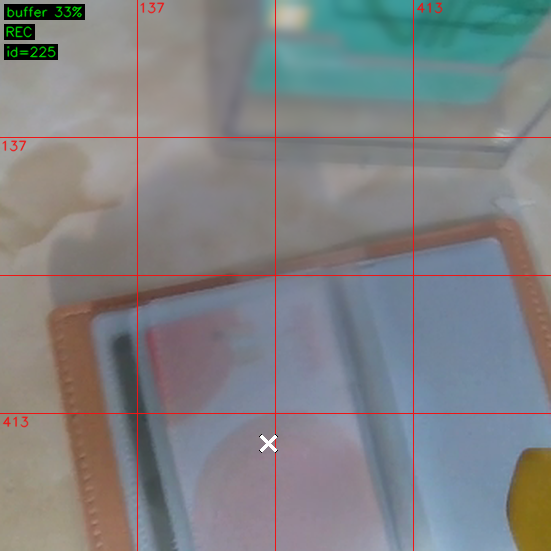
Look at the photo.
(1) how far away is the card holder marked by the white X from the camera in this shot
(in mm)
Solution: 174
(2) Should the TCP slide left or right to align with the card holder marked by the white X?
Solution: right
